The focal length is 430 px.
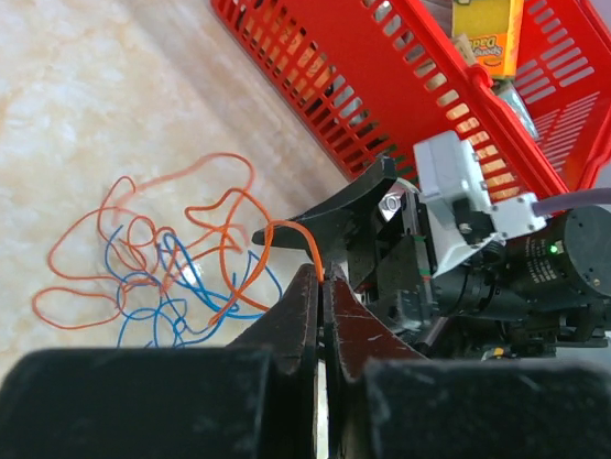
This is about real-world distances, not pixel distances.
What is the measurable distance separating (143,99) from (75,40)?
0.09 m

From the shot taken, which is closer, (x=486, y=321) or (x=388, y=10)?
(x=388, y=10)

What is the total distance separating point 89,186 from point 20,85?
112mm

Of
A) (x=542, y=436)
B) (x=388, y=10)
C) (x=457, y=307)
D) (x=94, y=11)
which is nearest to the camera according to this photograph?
(x=542, y=436)

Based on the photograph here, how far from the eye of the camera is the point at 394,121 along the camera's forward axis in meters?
0.44

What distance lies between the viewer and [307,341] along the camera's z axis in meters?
0.08

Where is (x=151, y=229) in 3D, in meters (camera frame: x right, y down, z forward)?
(-0.149, 0.000, 0.421)

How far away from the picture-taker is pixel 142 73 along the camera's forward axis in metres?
0.46

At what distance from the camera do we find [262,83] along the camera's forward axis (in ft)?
1.76

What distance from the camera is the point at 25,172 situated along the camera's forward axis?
38.2 centimetres

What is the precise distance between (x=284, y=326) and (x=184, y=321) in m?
0.35

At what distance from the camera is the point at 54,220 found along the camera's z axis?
1.255ft

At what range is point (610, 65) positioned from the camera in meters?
0.53

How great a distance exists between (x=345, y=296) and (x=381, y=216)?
0.20 metres

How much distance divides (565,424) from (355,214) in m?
0.29

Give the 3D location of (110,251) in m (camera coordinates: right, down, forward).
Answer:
(-0.178, 0.020, 0.398)

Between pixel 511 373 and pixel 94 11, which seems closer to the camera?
pixel 511 373

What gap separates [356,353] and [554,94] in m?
0.64

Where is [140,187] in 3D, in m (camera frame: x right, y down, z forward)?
(-0.162, -0.041, 0.427)

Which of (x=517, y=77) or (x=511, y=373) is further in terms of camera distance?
(x=517, y=77)

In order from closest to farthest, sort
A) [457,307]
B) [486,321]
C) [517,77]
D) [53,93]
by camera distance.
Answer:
[457,307], [53,93], [486,321], [517,77]

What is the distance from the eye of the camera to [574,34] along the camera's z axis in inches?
20.85

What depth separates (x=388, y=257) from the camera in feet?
0.93
